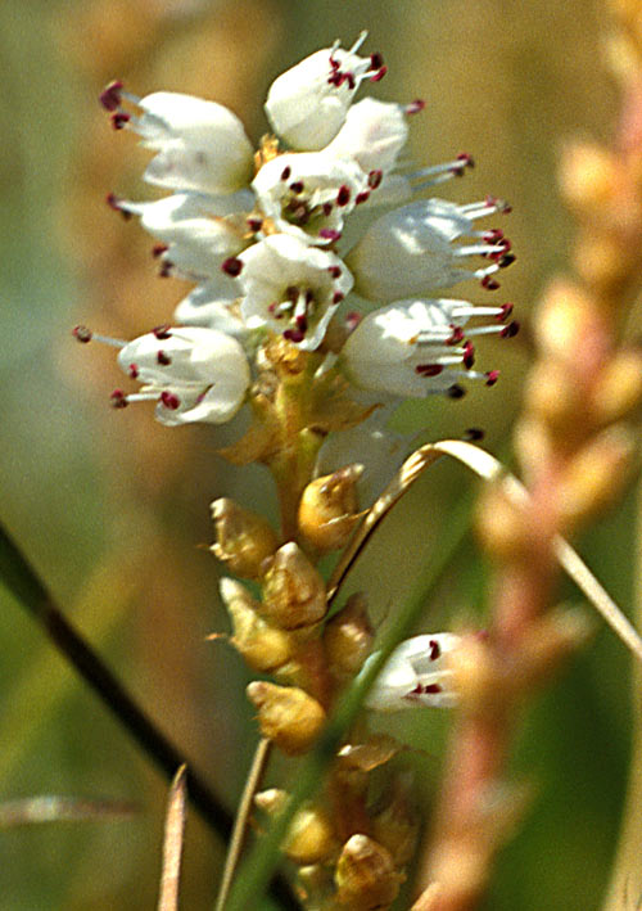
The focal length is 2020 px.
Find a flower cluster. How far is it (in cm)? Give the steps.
Location: (304, 246)
Edge pixels: (112, 195), (516, 327)
Size in the image = √((516 − 112)² + (327 − 195)²) = 425 px
Actual size ≈ 1.2 cm
Depth = focal length × actual size / size in the image = 2020 × 1.2 / 425 = 5.7 cm
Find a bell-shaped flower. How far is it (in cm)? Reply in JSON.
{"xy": [420, 347], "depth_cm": 5.7}
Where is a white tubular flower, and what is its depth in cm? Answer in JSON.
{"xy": [182, 373], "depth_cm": 5.8}
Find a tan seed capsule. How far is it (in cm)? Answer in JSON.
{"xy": [254, 630], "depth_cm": 5.2}
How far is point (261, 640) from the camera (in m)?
0.05
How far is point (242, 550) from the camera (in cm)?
5.3
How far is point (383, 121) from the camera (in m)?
0.06
